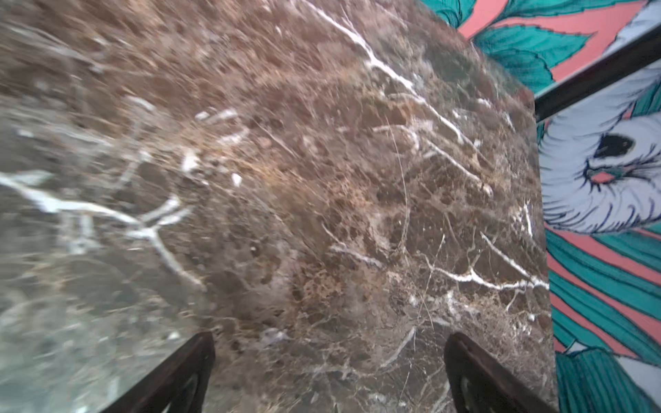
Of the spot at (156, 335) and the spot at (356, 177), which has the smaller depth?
The spot at (156, 335).
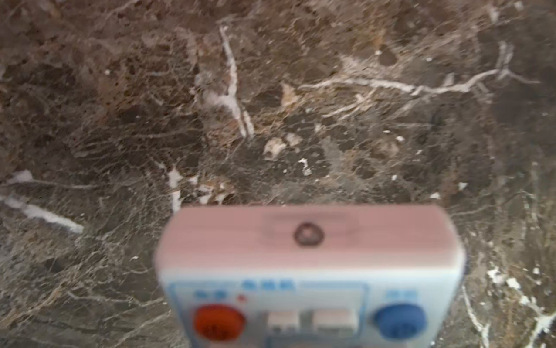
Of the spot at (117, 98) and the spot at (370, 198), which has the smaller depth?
The spot at (117, 98).
